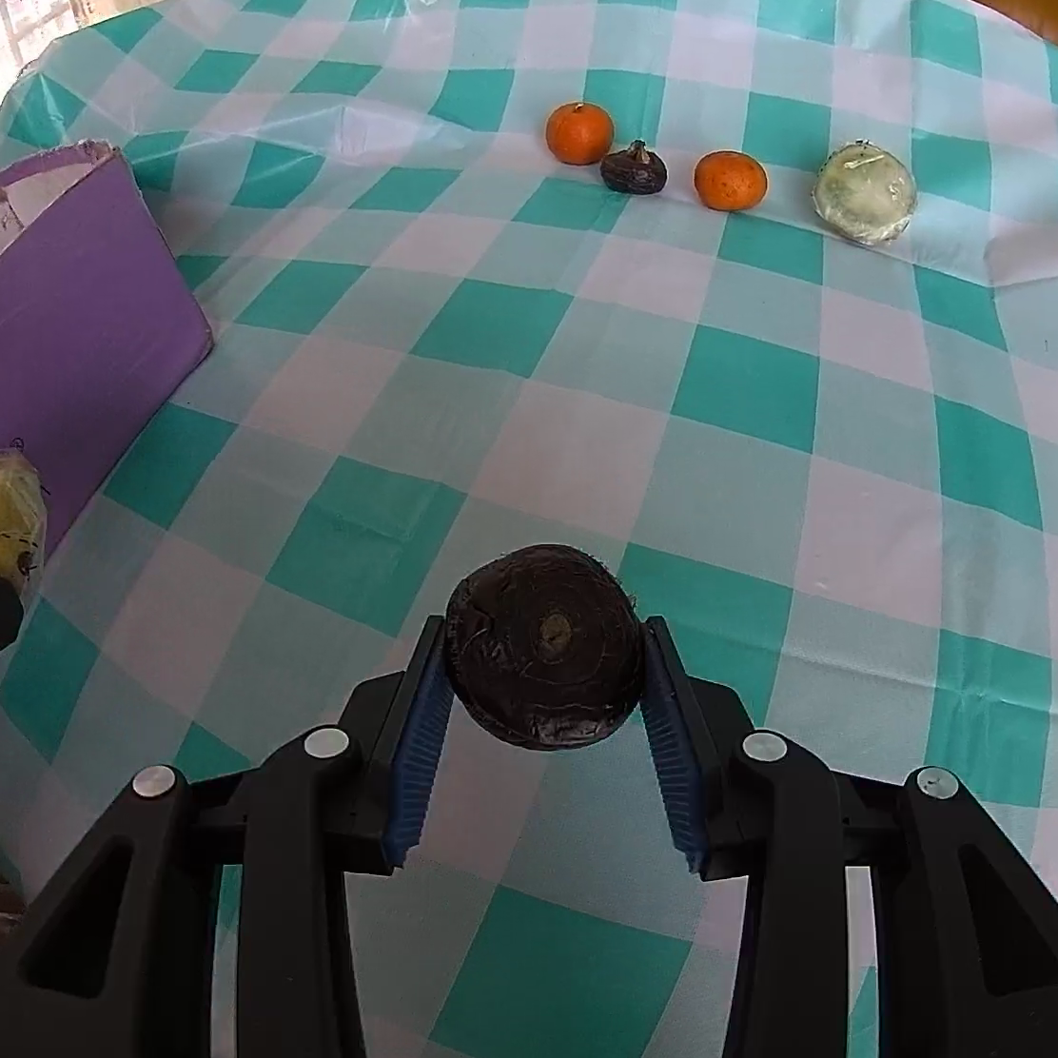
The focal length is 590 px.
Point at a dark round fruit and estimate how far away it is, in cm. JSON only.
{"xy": [542, 634], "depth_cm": 11.1}
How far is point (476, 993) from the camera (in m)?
0.116
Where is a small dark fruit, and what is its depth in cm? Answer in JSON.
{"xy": [633, 170], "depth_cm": 29.9}
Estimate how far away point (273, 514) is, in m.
0.204
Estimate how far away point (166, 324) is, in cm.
22.5
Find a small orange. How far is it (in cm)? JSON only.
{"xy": [579, 131], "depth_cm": 31.6}
